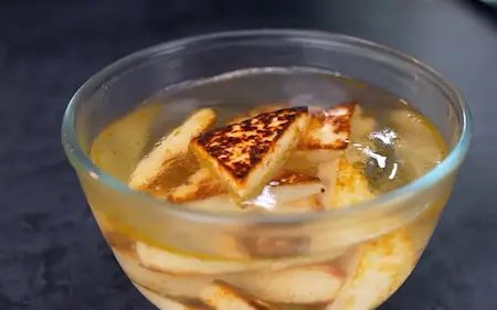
The point at (49, 216) and the browned crust on paneer at (246, 140) are sixteen centimetres apart.
Comparing the browned crust on paneer at (246, 140) and the point at (479, 217), the more distant object is the point at (479, 217).
The direct distance between the point at (479, 217) and the point at (57, 241) works out to twenty-one centimetres.
The camera sees the point at (310, 252) at a depth of forty-seven centimetres.
The distance from the camera to the point at (49, 216) is sixty-five centimetres.
The distance from the camera to the point at (57, 241) is sixty-three centimetres.
